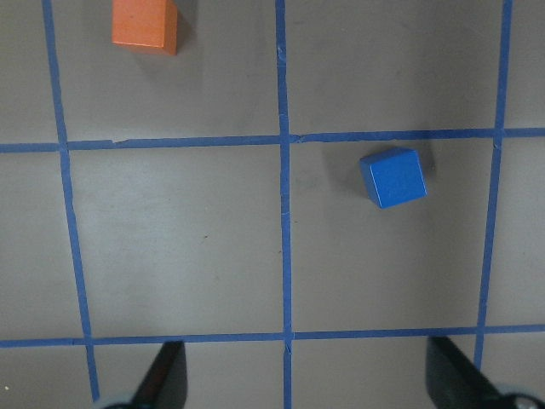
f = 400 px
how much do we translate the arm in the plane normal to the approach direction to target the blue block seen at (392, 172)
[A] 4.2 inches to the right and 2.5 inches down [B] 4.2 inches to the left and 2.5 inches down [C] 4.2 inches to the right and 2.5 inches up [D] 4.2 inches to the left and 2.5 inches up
[C] 4.2 inches to the right and 2.5 inches up
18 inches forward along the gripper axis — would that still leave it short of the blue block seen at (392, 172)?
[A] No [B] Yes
[A] No
